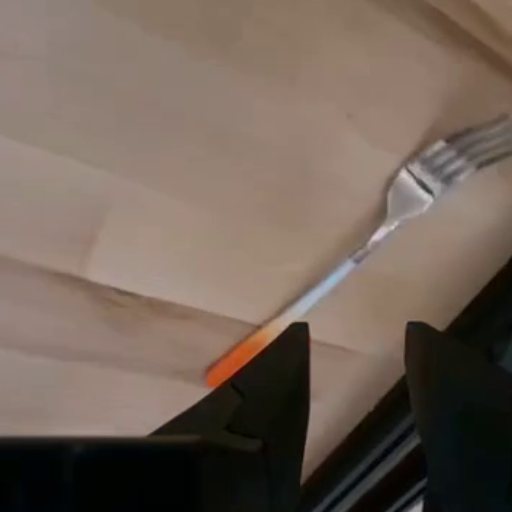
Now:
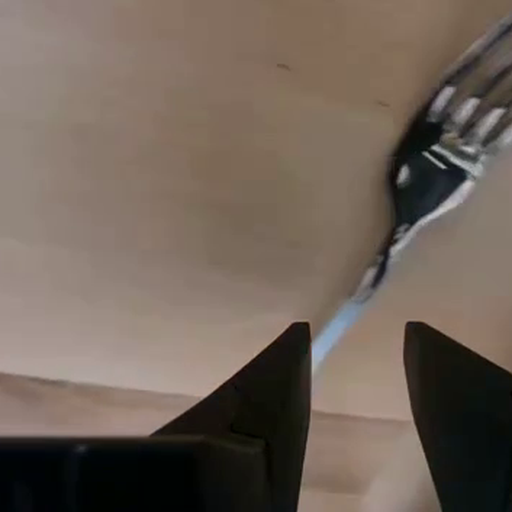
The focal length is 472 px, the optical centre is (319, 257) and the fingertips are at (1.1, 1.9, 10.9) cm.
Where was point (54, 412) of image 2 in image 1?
[120, 318]
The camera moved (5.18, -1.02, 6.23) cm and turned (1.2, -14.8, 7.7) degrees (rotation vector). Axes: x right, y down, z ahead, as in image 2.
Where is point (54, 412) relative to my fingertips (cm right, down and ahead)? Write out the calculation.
Match in image 1: (120, 318)
Lens distortion: small
Without the rotation = (120, 318) rotated by (-1.2, 14.8, -7.7) degrees = (261, 340)
Shift in x = 261 − 54 = 207 px
Pixels from centre = 261 − 319 = -58 px
Depth = (focal length × move right − pixels from centre × move ahead) / shift = (472 × 5.18 − (-58) × 6.23) / 207 = (2444.96 − (-361.34)) / 207 = 2806.3 / 207 = 13.6 cm
Right of the camera = (x − centre x) × depth / focal length = (54 − 319) × 13.6 / 472 = -7.6 cm
Down from the camera = (y − centre y) × depth / focal length = (412 − 257) × 13.6 / 472 = 4.5 cm
From the fingertips = (right, down, depth) − fingertips = (-7.6, 4.5, 13.6) − (1.1, 1.9, 10.9) = (-8.7, 2.6, 2.7) cm
Between the fingers? no
